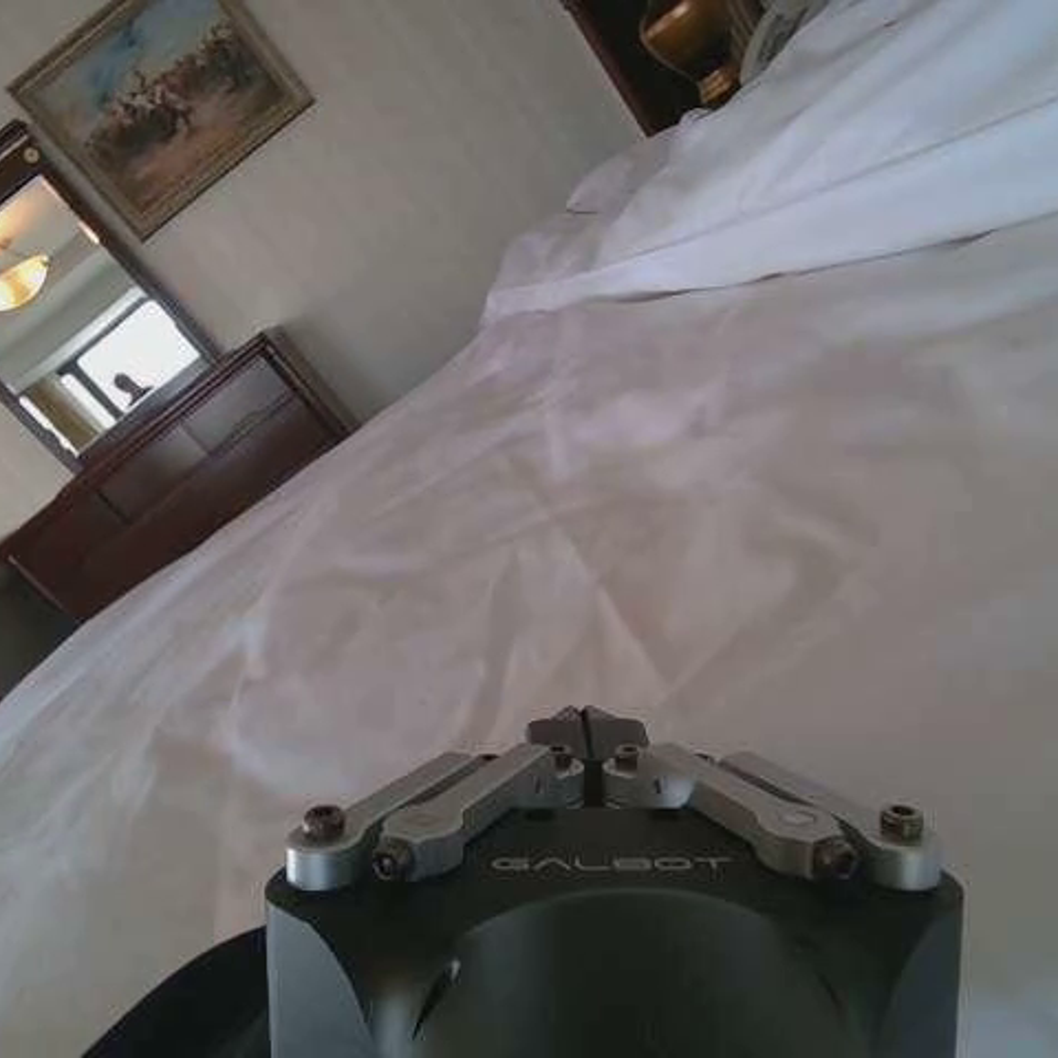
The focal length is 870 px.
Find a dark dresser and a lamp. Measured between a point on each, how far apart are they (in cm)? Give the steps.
Dark dresser: at (223, 435), depth ≈ 286.3 cm
Lamp: at (12, 287), depth ≈ 301.1 cm
Difference across the image ≈ 97.0 cm
Depth difference = 301.1 − 286.3 = 14.8 cm
Distance = √(difference across the image² + depth difference²) = √(97.0² + 14.8²) = 98.1 cm
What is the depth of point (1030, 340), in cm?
31.9
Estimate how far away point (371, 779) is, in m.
0.417
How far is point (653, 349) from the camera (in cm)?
62.4
